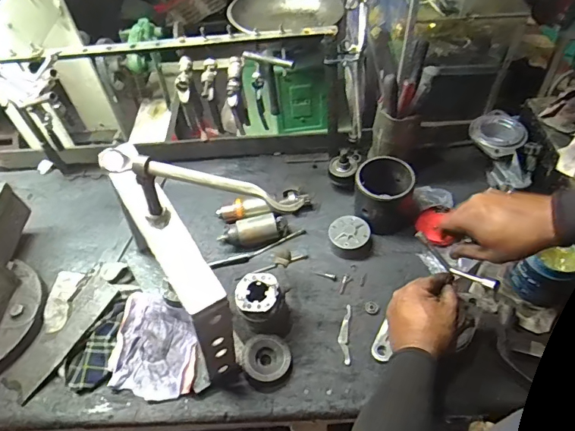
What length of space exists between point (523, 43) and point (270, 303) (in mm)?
1147

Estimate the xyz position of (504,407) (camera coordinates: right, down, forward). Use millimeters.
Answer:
(335, 297, 690)

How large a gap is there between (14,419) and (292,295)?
1.636 ft

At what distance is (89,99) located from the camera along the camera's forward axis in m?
1.418

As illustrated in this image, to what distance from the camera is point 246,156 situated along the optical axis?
1051 mm

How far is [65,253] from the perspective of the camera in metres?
0.932

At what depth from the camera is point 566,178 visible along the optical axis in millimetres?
821

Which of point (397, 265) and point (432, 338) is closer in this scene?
point (432, 338)

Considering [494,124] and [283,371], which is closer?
[283,371]

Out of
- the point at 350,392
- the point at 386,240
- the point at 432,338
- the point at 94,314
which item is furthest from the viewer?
the point at 386,240

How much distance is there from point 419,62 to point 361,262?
406 millimetres

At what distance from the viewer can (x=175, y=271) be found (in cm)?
55.7

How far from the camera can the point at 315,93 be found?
1.082 metres

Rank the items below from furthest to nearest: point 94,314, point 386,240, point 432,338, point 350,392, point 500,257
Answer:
point 386,240 → point 94,314 → point 350,392 → point 432,338 → point 500,257

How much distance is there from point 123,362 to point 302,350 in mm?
310

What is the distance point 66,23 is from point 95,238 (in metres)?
0.668

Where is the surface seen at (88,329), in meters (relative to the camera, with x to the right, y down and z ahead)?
(-0.351, 0.201, 0.788)

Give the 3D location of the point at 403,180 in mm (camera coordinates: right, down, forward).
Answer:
(227, -67, 869)

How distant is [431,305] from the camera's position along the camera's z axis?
62.0cm

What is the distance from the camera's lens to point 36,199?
105.2 cm

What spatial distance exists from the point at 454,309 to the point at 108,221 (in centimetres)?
71.6

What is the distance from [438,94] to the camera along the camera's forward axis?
101.9cm

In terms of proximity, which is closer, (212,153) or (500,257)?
(500,257)
